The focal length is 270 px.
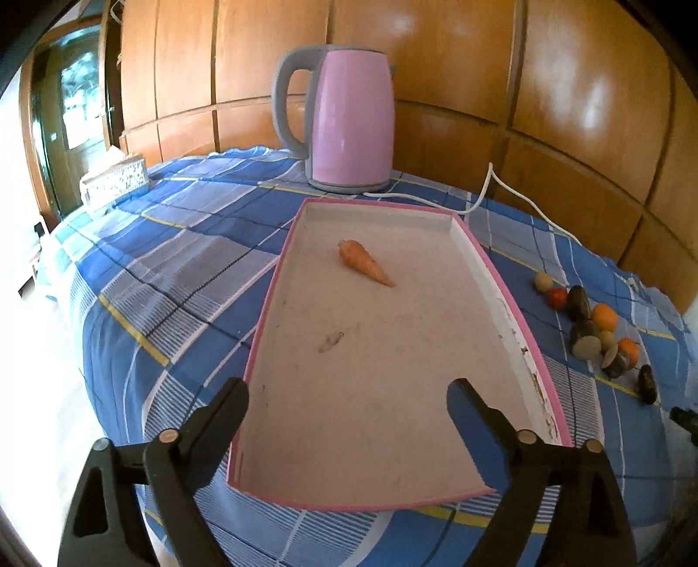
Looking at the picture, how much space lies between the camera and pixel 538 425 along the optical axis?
0.134m

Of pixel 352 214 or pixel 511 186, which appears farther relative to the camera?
pixel 511 186

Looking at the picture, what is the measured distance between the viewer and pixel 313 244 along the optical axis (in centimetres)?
27.8

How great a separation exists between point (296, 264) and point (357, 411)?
0.150 m

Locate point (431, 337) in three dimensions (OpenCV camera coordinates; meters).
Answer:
(0.064, 0.025, 0.196)

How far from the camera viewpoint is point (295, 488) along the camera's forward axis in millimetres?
116

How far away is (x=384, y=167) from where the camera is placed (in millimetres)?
390

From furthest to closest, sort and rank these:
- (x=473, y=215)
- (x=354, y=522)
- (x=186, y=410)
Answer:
1. (x=473, y=215)
2. (x=186, y=410)
3. (x=354, y=522)

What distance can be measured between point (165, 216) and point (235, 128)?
44.5 cm

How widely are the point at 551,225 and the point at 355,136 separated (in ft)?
1.294

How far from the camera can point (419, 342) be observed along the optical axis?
19.2 centimetres

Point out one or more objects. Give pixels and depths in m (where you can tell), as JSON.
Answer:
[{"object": "tissue box", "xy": [114, 181]}, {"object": "small orange carrot", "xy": [365, 262], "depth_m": 0.237}, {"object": "pink electric kettle", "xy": [344, 119], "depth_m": 0.318}, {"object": "pink-rimmed white tray", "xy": [506, 300], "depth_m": 0.196}]

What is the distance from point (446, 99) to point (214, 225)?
0.474 m

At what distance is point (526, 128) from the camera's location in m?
0.341

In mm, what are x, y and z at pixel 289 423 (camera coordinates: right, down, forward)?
(-33, 70, 144)

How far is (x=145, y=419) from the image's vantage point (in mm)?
140

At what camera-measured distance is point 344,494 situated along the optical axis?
11.6 cm
